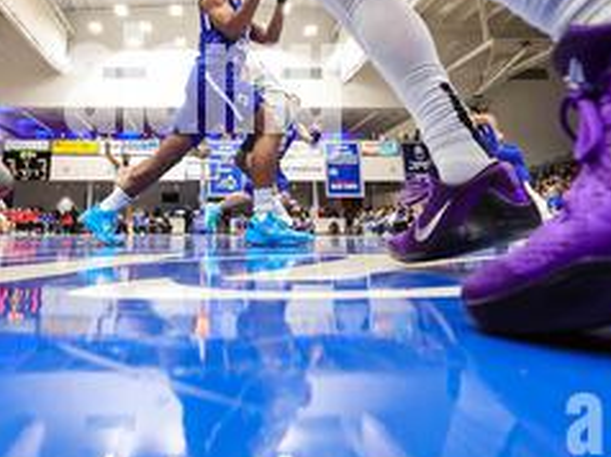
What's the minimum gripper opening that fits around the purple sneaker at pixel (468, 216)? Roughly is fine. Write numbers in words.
twelve centimetres

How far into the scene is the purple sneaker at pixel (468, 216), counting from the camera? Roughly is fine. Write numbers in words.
one hundred thirty-nine centimetres

